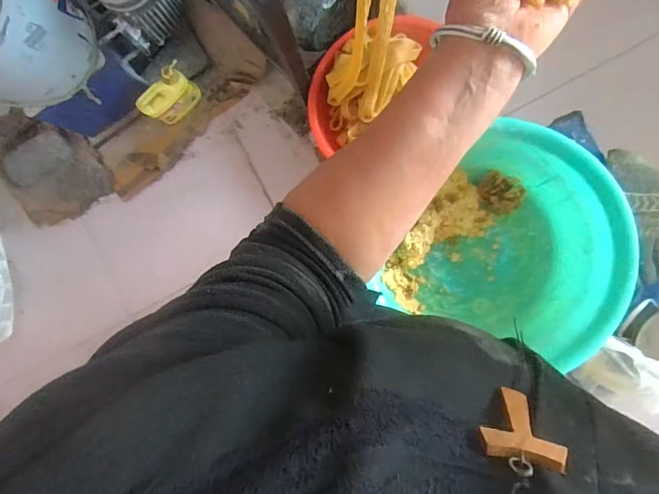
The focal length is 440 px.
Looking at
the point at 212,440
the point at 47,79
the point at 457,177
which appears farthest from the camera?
the point at 47,79

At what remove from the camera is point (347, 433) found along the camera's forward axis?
15.5 centimetres

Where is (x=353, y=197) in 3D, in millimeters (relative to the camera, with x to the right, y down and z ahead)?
(16, -35, 315)

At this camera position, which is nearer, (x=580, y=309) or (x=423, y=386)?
(x=423, y=386)

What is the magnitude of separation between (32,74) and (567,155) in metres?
1.053

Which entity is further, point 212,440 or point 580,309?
point 580,309

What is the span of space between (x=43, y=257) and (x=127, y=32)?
823 millimetres

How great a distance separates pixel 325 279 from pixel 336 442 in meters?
0.173

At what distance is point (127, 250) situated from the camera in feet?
4.719

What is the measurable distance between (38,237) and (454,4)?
5.082ft

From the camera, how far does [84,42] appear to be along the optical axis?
967 mm

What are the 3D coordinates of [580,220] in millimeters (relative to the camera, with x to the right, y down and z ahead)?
(417, -46, 785)

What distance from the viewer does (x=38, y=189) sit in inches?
53.77

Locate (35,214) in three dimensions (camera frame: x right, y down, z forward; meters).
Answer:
(-0.982, -0.107, 1.402)

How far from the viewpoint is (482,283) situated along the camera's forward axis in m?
0.889

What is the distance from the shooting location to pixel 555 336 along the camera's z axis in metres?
0.788

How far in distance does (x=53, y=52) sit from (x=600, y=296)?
3.733 feet

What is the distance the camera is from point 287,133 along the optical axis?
4.357 ft

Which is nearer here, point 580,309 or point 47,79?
point 580,309

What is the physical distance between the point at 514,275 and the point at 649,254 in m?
0.221

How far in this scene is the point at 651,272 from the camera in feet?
2.785

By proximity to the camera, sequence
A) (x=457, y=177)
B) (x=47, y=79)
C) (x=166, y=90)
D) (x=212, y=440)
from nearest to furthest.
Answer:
(x=212, y=440) → (x=457, y=177) → (x=47, y=79) → (x=166, y=90)

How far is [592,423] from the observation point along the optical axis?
22.5cm
